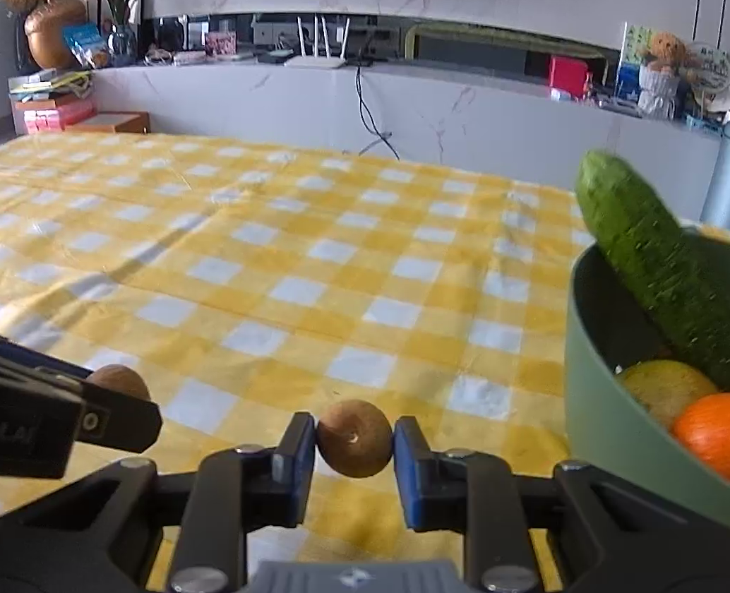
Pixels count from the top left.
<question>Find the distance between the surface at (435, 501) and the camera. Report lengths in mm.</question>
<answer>94 mm</answer>
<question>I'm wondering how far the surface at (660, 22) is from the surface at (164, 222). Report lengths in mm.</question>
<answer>1807 mm</answer>
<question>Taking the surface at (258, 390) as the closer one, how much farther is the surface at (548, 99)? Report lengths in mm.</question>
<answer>1252 mm</answer>
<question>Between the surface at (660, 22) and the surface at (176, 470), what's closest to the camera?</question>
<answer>the surface at (176, 470)</answer>
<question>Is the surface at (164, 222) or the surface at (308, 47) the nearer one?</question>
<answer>the surface at (164, 222)</answer>
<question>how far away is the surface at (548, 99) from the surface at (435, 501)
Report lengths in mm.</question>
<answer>1656 mm</answer>
